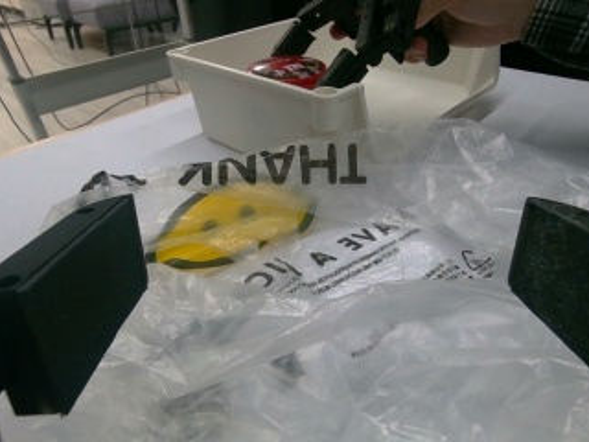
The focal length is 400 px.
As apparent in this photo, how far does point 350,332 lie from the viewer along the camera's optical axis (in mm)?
190

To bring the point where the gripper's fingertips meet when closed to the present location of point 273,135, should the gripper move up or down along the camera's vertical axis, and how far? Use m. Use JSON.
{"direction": "up", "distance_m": 0.068}

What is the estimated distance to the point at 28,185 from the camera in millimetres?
341

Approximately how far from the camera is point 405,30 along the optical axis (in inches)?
10.13

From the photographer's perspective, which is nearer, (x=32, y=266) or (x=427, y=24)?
(x=32, y=266)

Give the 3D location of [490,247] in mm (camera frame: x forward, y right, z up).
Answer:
(232, 115, -16)

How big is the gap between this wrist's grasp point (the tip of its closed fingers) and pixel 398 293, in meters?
0.062

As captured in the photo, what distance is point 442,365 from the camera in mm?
174

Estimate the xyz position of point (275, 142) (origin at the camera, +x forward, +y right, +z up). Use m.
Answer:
(0.313, -0.015, 0.061)

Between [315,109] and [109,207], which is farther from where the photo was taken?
[315,109]

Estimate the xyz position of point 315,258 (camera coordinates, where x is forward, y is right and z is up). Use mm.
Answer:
(247, 13, -23)

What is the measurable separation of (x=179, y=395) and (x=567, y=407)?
6.10 inches

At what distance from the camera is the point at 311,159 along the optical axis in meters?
0.263

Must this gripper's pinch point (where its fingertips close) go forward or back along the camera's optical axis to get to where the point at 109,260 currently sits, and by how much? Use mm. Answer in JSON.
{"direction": "back", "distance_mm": 28}

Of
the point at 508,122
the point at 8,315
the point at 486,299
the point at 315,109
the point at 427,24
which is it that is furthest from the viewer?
the point at 508,122

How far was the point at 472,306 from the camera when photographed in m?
0.183

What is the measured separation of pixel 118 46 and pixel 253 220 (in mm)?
3090

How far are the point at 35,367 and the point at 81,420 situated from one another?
12.0 centimetres

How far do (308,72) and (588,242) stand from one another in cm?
26.5

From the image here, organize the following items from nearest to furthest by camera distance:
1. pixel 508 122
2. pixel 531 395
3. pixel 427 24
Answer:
pixel 531 395
pixel 427 24
pixel 508 122

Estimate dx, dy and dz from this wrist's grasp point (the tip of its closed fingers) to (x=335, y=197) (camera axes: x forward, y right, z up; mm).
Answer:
(155, 16, 17)

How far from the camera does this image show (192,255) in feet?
0.784

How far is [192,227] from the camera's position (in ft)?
0.845

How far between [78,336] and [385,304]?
11.8 cm

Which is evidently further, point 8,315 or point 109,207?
point 109,207

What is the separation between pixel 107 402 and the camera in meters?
0.167

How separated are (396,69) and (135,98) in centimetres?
235.3
